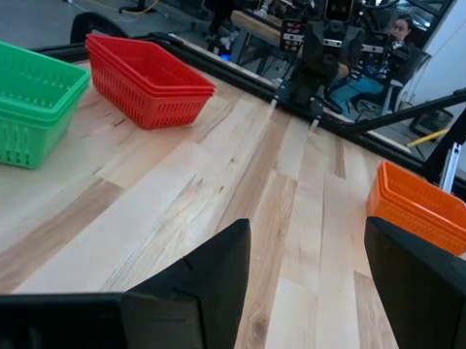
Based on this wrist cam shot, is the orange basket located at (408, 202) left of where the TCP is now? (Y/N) N
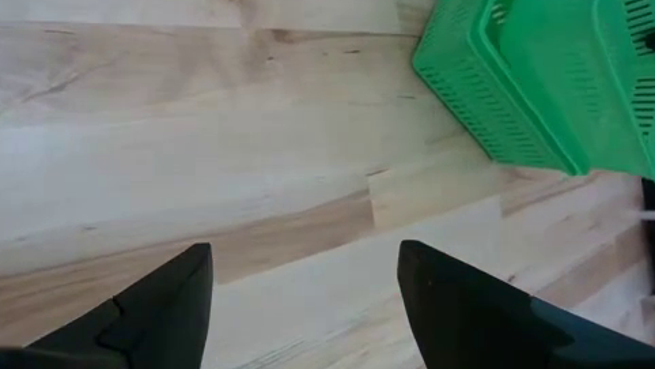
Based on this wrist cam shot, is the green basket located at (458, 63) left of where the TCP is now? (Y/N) N
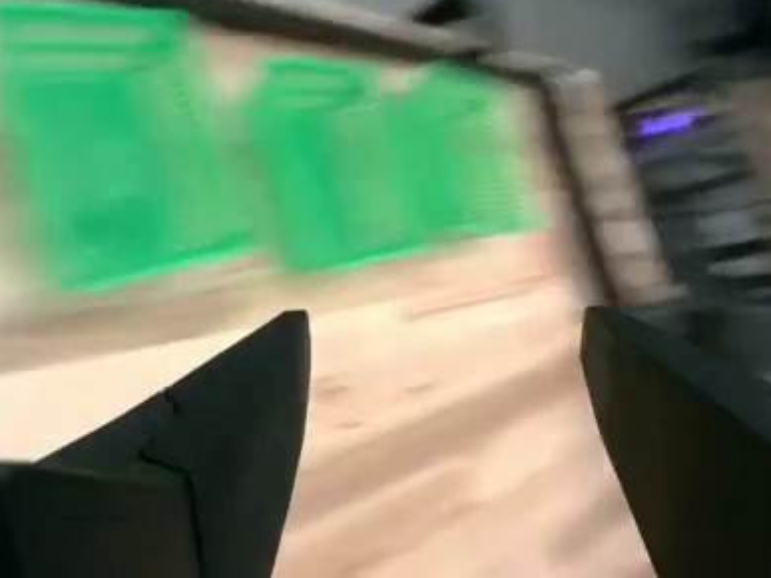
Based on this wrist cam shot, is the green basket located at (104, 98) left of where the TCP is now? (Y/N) Y
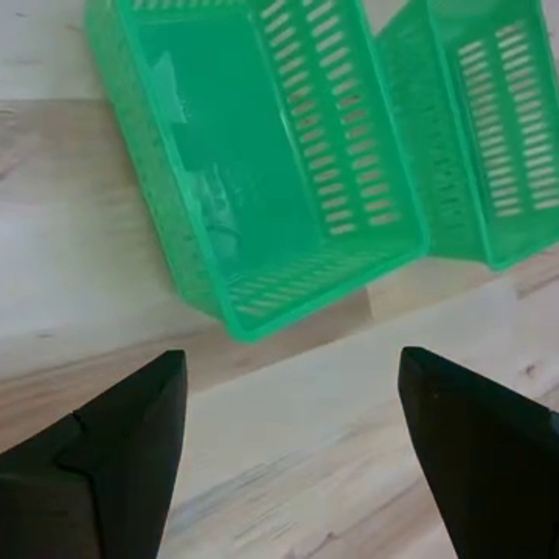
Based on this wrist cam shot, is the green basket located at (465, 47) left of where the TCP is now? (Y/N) N
